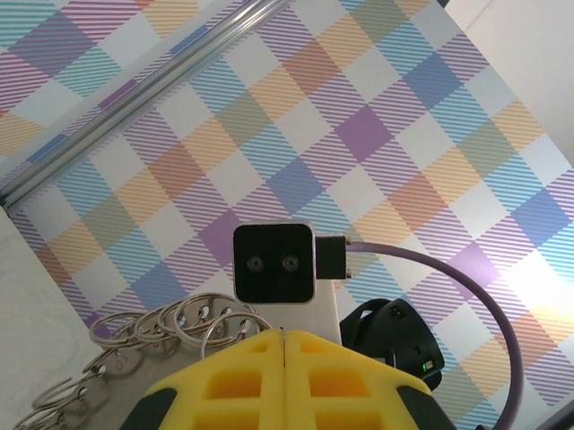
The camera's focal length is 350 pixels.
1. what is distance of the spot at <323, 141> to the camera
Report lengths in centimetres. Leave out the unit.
72.1
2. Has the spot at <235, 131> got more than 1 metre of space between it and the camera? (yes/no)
No
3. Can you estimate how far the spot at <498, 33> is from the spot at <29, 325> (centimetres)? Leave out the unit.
268.0
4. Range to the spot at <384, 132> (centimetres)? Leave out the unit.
71.7
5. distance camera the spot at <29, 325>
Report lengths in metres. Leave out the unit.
0.534
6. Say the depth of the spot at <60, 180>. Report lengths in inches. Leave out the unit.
28.9
